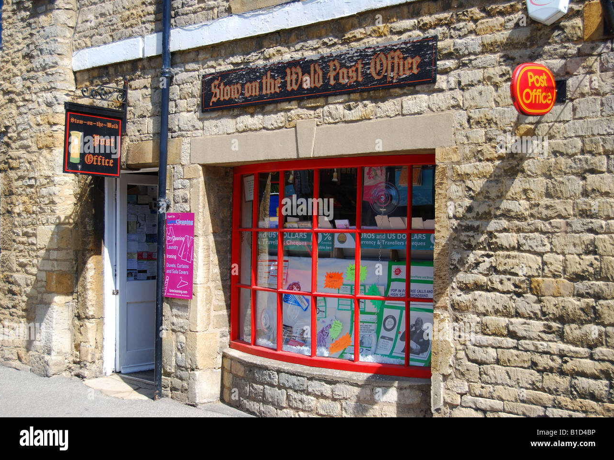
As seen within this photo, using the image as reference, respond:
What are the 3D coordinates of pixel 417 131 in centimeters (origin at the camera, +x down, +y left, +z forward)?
(-75, -83, 401)

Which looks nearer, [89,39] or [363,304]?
[363,304]

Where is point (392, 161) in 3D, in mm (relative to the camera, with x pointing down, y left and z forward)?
(-559, -696, 4359)

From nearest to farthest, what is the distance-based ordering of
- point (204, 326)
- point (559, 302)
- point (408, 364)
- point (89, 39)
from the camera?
point (559, 302), point (408, 364), point (204, 326), point (89, 39)

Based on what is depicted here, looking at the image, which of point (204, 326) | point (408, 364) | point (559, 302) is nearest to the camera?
point (559, 302)

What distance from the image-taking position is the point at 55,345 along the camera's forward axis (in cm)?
614

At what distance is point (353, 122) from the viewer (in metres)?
4.33

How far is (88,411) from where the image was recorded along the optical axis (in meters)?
5.07

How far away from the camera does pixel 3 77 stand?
681cm

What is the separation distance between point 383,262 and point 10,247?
4.84 metres

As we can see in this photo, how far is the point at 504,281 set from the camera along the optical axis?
3.68m

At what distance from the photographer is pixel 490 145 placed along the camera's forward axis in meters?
3.74

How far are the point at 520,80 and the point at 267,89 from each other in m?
2.29

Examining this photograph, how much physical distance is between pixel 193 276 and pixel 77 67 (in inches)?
120

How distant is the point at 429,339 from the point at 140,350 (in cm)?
386

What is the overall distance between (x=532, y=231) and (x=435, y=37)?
62.6 inches

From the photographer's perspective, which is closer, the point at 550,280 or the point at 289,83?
the point at 550,280

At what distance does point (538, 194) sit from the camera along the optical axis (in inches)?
141

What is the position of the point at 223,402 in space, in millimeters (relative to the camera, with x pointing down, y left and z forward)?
(1703, 824, 5251)

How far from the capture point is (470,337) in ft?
12.4

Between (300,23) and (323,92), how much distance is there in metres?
0.66

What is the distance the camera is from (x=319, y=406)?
4.48 meters

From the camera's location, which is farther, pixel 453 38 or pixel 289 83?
pixel 289 83
